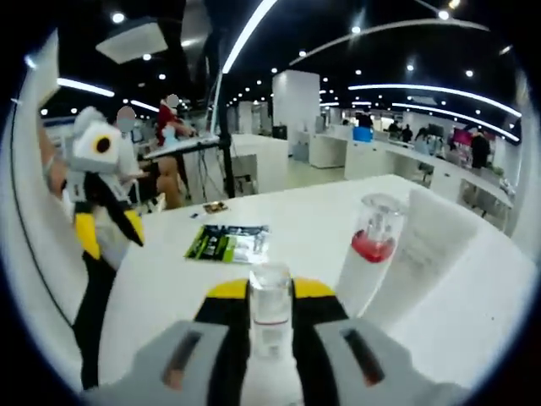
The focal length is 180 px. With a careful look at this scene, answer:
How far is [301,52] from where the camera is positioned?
272.3cm

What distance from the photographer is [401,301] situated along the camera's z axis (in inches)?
3.70

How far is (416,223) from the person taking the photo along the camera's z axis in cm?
9.0

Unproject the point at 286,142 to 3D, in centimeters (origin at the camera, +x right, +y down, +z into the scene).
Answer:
(18.0, -68.9, 201.2)

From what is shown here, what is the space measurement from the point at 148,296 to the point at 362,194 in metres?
0.652

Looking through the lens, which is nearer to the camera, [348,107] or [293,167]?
[293,167]

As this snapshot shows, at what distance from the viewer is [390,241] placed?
0.126m

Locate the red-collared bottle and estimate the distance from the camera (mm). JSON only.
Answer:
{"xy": [368, 258], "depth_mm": 130}

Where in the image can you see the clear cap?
(270,298)

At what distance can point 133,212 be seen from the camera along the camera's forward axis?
0.168 metres

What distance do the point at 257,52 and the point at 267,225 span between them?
420.1cm

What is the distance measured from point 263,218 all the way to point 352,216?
0.761 feet

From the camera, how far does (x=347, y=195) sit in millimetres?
555

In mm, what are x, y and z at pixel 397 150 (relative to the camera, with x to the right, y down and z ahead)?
(1791, -709, 1983)

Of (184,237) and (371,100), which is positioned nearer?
(184,237)

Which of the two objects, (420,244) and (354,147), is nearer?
(420,244)

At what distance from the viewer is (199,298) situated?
8.61 inches

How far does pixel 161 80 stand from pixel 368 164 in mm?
5047

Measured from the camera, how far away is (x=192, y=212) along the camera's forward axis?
467 millimetres
